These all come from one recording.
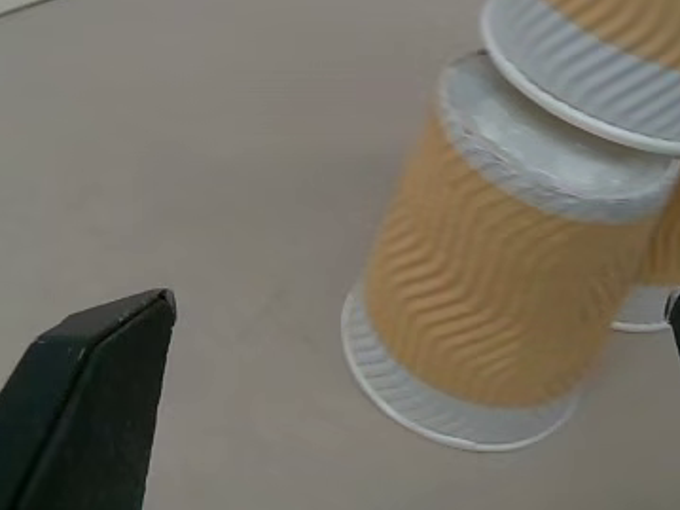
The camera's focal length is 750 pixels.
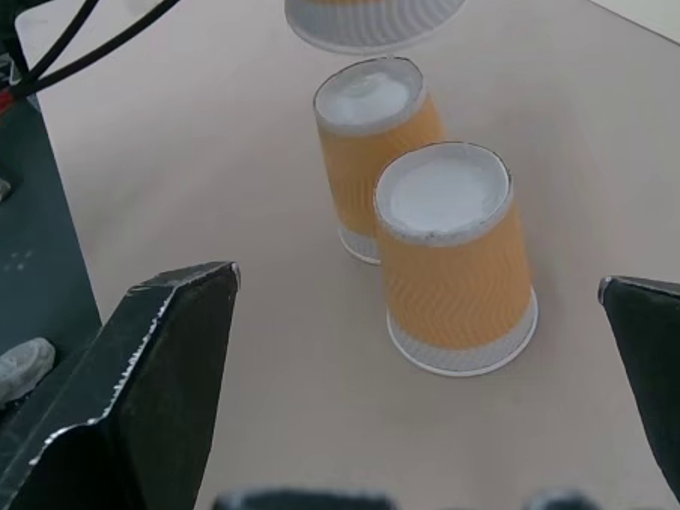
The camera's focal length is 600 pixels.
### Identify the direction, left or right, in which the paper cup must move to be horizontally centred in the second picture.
left

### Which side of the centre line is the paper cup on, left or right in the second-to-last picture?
right

